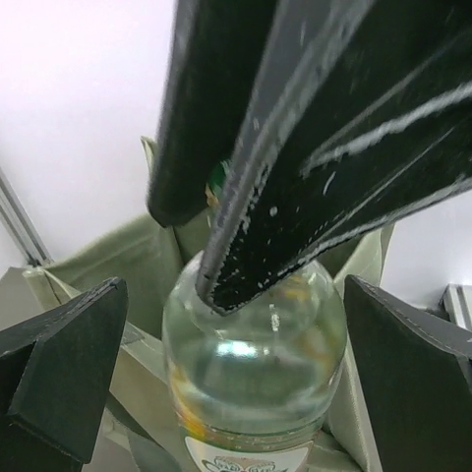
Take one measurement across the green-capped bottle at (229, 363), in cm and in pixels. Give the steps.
Actual size ≈ 5.8 cm
Edge pixels: (166, 359), (339, 372)
Size in pixels = √((339 − 166)² + (372 − 359)²) = 173 px
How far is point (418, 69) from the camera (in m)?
0.059
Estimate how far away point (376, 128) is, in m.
0.066
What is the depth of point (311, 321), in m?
0.118
